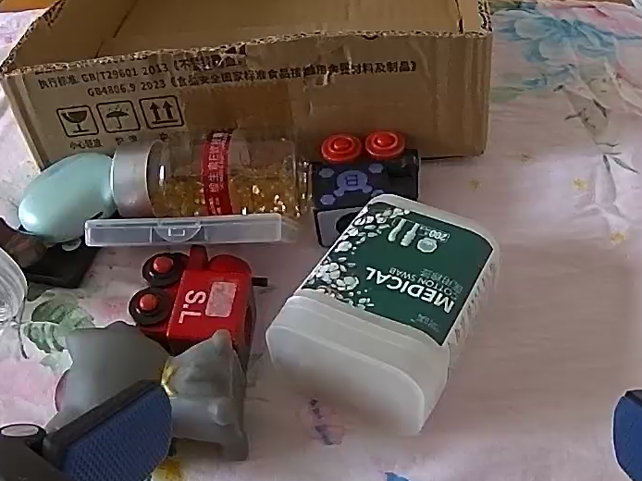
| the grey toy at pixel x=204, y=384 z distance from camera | 22.6cm. |
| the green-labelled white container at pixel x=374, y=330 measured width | 6.2cm. |
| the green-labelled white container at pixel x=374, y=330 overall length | 8.7cm. |
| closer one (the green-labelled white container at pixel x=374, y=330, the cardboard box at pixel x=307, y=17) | The green-labelled white container. |
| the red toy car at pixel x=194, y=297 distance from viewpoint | 27.0cm. |
